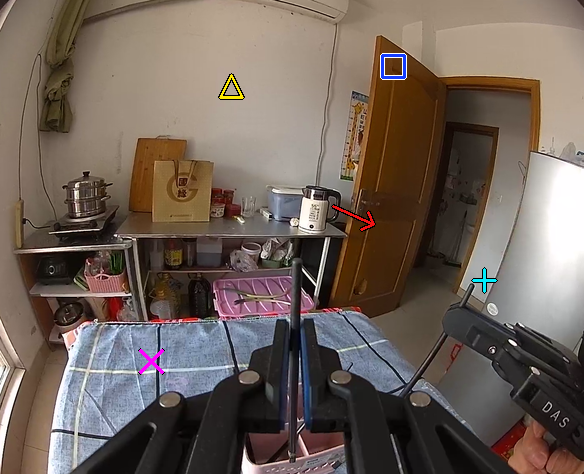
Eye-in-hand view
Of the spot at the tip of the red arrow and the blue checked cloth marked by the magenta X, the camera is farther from the spot at the tip of the red arrow.
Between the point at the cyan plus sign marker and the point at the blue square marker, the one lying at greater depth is the point at the cyan plus sign marker.
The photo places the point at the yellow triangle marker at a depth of 1.34 m.
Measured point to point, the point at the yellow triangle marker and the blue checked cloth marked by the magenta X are 1.50 m apart.
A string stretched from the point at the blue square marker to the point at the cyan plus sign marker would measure 2.38 m.
